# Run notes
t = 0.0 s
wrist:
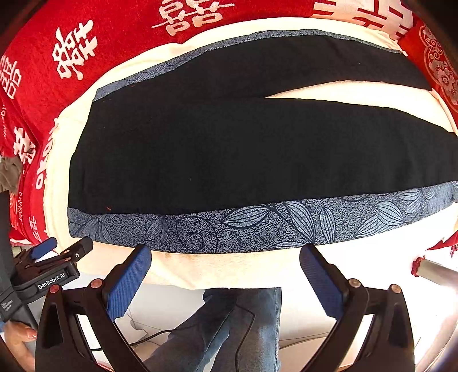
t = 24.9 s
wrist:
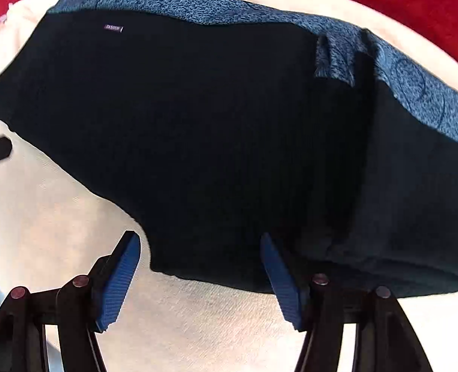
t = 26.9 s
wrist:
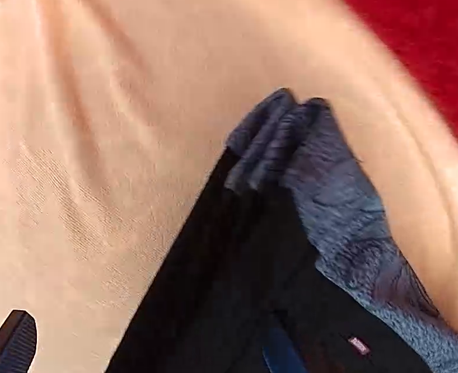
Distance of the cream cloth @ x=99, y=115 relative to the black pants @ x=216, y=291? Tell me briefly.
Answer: approx 5 inches
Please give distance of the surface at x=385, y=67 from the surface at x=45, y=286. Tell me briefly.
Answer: 11 inches
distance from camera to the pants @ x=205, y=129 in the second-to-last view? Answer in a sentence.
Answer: I'd say 6 inches.
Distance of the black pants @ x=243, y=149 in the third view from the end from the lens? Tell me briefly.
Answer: Depth: 8 inches.
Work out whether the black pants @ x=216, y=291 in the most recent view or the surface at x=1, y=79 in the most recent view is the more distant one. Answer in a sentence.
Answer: The farther one is the surface at x=1, y=79 in the most recent view.
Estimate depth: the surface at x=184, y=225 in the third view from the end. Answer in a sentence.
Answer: It's 8 inches away.
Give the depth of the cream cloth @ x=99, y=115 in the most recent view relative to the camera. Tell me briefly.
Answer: Somewhere near 9 inches.
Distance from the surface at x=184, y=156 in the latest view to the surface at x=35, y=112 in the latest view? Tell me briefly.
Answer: Around 5 inches.
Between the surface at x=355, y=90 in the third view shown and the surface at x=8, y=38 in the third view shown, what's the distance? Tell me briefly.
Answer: About 10 inches.
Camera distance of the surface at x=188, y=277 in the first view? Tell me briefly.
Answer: 9 inches or so.
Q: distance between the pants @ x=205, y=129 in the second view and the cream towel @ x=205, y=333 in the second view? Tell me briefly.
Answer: About 6 inches, straight-line.
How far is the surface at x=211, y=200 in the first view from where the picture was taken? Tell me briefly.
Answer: 8 inches from the camera.
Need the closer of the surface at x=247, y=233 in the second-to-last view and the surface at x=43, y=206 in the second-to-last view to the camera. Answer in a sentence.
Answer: The surface at x=247, y=233 in the second-to-last view is closer.
